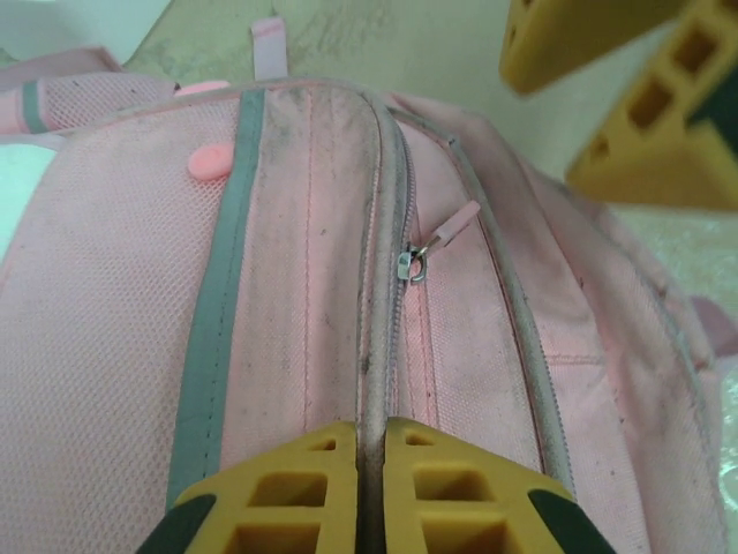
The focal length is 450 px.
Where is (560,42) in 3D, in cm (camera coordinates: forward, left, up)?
(14.0, -6.1, 7.3)

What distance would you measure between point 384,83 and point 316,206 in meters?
0.211

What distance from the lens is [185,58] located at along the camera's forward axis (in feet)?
1.163

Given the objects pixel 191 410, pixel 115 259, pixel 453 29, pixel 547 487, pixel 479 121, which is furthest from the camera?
pixel 453 29

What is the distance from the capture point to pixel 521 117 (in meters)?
0.286

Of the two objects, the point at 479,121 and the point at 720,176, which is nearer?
the point at 720,176

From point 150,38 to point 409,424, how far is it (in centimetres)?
40.8

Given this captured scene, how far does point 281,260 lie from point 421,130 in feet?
0.243

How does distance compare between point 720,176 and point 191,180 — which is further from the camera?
point 191,180

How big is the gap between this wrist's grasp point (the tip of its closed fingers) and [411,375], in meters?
0.029

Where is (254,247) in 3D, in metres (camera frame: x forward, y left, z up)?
(0.136, 0.033, 0.009)

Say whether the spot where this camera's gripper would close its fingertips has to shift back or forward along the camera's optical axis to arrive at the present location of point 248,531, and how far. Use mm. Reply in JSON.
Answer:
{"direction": "back", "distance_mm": 34}

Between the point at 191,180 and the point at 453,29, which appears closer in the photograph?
the point at 191,180

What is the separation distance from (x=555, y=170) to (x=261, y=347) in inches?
8.53

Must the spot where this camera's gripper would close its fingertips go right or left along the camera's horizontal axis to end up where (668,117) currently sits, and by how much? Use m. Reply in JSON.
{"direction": "right", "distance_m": 0.050}

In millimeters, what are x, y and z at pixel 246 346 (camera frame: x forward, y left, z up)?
(122, 32, -19)

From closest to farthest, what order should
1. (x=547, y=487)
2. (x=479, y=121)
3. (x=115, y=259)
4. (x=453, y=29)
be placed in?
(x=547, y=487)
(x=115, y=259)
(x=479, y=121)
(x=453, y=29)

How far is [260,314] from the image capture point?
126 mm

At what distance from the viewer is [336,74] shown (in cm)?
32.5

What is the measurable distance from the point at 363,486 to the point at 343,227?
0.246 ft

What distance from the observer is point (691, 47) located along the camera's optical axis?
73 millimetres

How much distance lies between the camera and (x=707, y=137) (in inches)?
2.87

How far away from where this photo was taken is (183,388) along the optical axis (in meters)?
0.117

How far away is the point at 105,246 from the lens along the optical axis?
14.1 centimetres

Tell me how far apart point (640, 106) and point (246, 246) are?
10.4cm

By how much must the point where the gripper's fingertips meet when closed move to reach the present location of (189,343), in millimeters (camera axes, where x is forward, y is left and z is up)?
(29, 49, 17)

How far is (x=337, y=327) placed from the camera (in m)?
0.119
